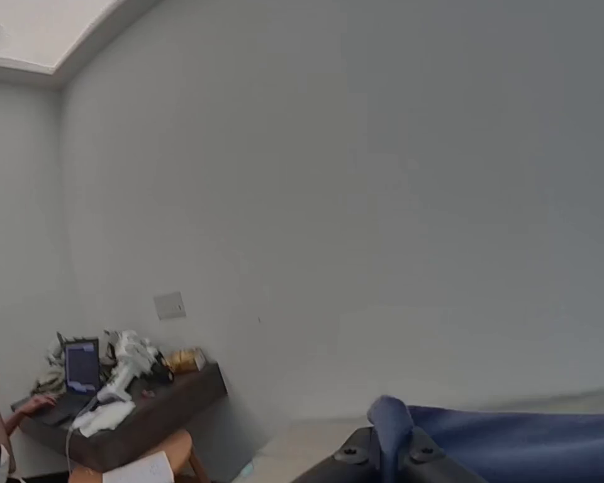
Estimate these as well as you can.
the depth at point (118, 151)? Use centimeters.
About 149.1 centimeters.
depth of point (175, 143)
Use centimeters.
132.5 centimeters.
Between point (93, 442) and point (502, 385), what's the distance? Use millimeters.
1207 millimeters
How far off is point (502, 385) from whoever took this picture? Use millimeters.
About 855 millimeters from the camera.
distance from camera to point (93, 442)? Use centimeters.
Its depth is about 82.3 centimeters.
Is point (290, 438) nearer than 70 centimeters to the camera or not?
Nope.
